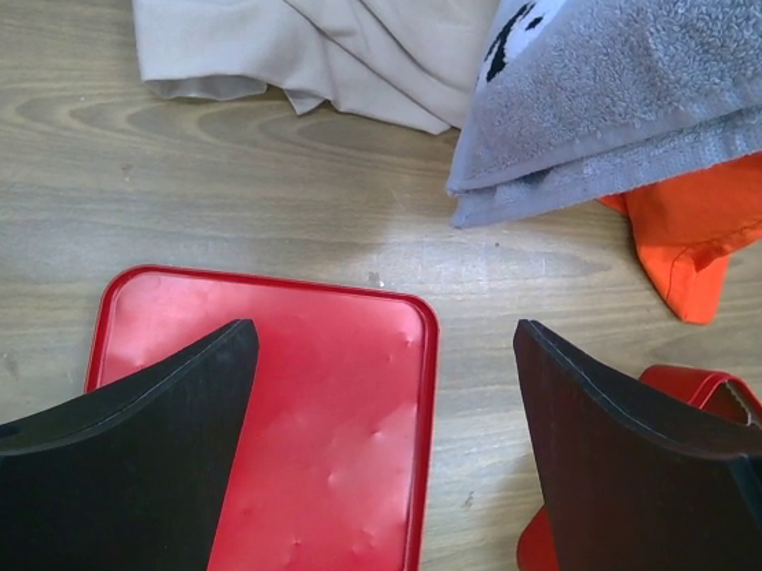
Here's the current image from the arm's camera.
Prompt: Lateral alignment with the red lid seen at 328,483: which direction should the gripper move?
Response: left

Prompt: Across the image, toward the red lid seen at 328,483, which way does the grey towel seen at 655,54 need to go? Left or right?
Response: left

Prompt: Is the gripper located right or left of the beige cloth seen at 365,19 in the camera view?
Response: right

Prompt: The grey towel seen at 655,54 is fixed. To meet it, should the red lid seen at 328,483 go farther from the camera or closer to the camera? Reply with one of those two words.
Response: closer

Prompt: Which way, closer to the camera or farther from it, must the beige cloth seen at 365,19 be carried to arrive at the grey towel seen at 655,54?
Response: closer

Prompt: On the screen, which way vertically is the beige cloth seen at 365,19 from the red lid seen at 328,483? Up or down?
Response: up

